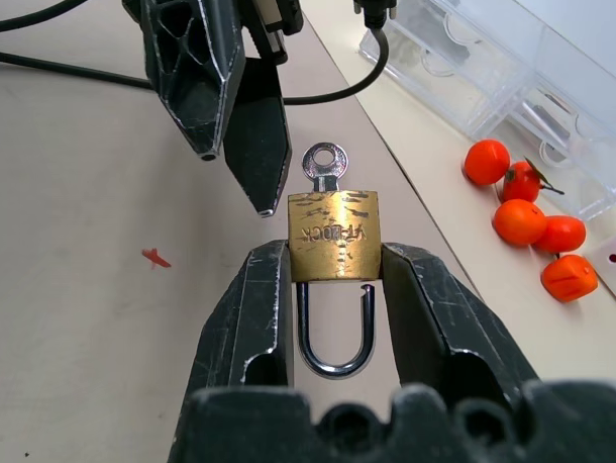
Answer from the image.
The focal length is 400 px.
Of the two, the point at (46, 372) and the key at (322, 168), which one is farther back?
I think the point at (46, 372).
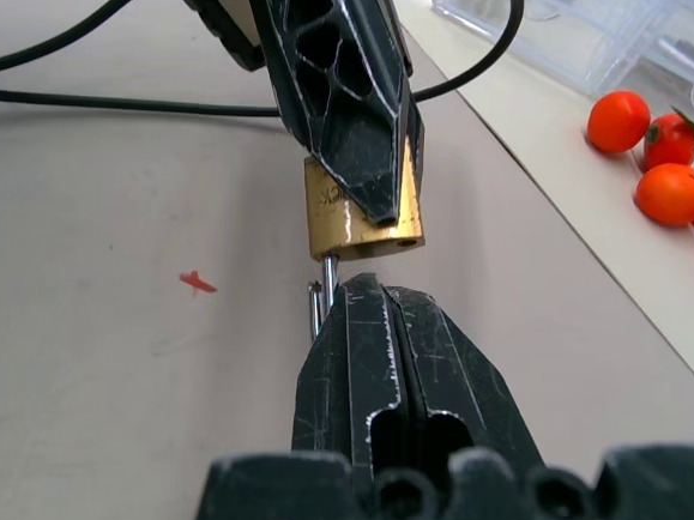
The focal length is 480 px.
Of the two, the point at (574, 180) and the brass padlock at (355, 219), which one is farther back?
I think the point at (574, 180).
